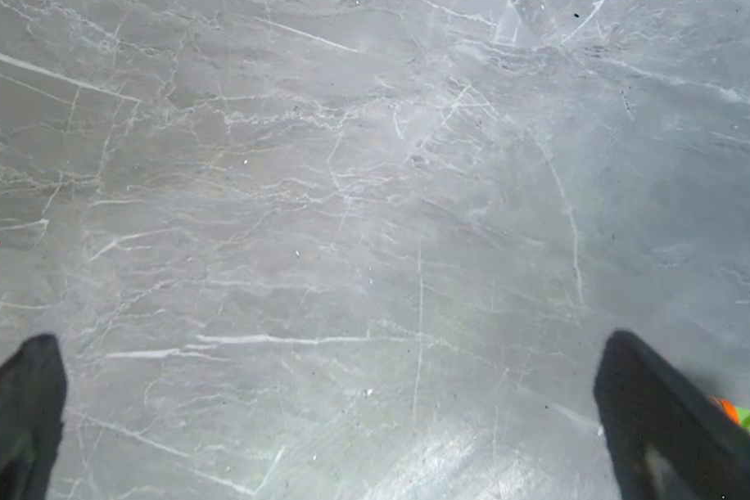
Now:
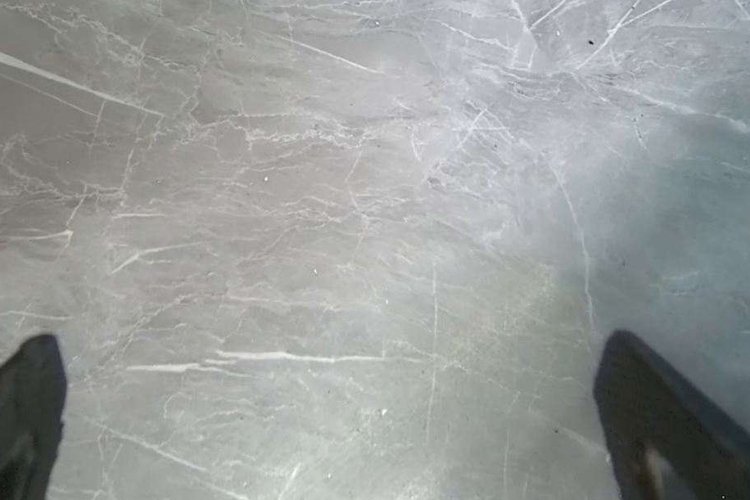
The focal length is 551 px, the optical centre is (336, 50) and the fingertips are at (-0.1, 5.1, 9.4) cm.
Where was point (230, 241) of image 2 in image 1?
[209, 226]
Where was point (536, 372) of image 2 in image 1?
[525, 348]
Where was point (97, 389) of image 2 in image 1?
[76, 378]
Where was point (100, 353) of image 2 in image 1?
[78, 342]
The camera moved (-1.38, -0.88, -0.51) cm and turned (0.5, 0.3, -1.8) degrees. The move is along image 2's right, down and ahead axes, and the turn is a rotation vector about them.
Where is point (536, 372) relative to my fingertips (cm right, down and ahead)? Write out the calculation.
Match in image 1: (525, 348)
Lens distortion: small
With the camera's turn undone = (525, 348) rotated by (-0.5, -0.3, 1.8) degrees = (513, 359)
Shift in x = 513 − 536 = -23 px
Pixels from centre = 513 − 336 = 177 px
Depth = (focal length × move right − pixels from centre × move ahead) / shift = (551 × (-1.38) − 177 × (-0.51)) / (-23) = (-760.38 − (-90.27)) / (-23) = -670.11 / (-23) = 29.1 cm
Right of the camera ≈ 10.6 cm
Down from the camera ≈ 16.0 cm
From the fingertips = (right, down, depth) − fingertips = (10.6, 16.0, 29.1) − (-0.1, 5.1, 9.4) = (10.7, 10.9, 19.7) cm
Would the fingertips close on that exact spot? no
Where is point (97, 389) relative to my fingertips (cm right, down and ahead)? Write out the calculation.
Match in image 1: (76, 378)
Lens distortion: small
With the camera's turn undone = (76, 378) rotated by (-0.5, -0.3, 1.8) degrees = (61, 377)
Shift in x = 61 − 97 = -36 px
Pixels from centre = 61 − 336 = -275 px
Depth = (focal length × move right − pixels from centre × move ahead) / shift = (551 × (-1.38) − (-275) × (-0.51)) / (-36) = (-760.38 − 140.25) / (-36) = -900.63 / (-36) = 25.0 cm
Right of the camera ≈ -10.8 cm
Down from the camera ≈ 14.4 cm
From the fingertips = (right, down, depth) − fingertips = (-10.8, 14.4, 25.0) − (-0.1, 5.1, 9.4) = (-10.7, 9.3, 15.6) cm
Would the fingertips close on that exact spot? no
